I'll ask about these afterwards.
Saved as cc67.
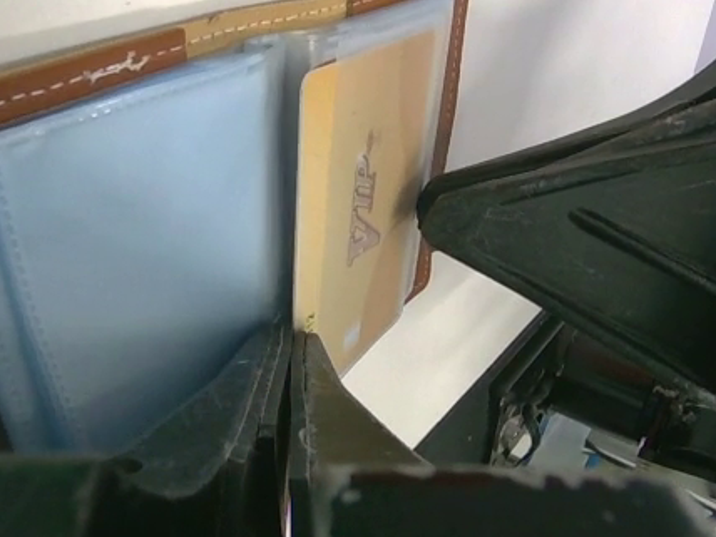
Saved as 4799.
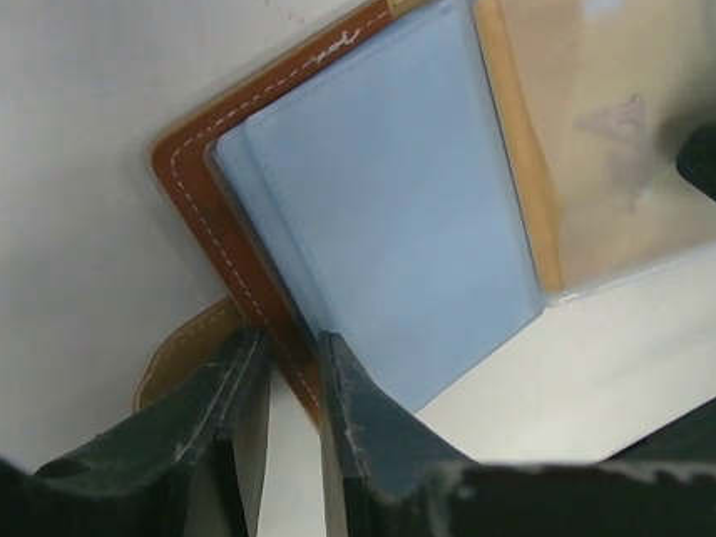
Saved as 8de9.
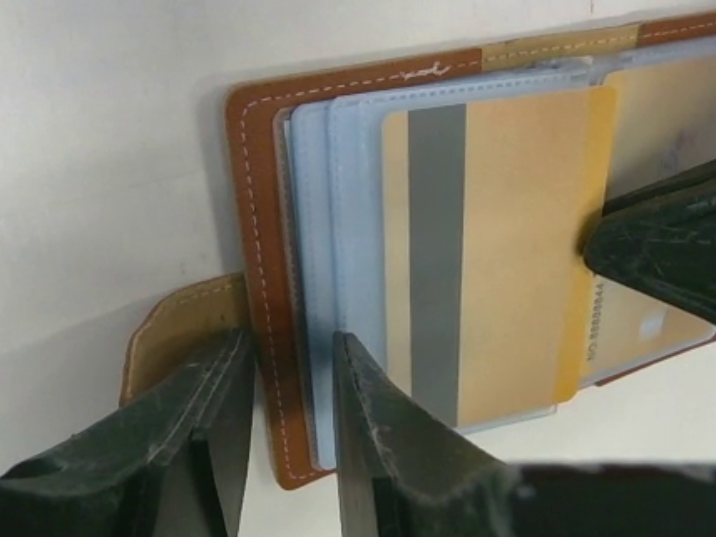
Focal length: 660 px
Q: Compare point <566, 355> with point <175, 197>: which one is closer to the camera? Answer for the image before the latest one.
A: point <175, 197>
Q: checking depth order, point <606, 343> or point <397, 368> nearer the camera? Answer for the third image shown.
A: point <397, 368>
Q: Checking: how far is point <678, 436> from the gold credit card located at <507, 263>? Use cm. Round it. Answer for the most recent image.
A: around 13 cm
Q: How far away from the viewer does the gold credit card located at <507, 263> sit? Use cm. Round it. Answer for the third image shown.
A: around 16 cm
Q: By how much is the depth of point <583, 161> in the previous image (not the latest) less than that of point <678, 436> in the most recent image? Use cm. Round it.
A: 7 cm
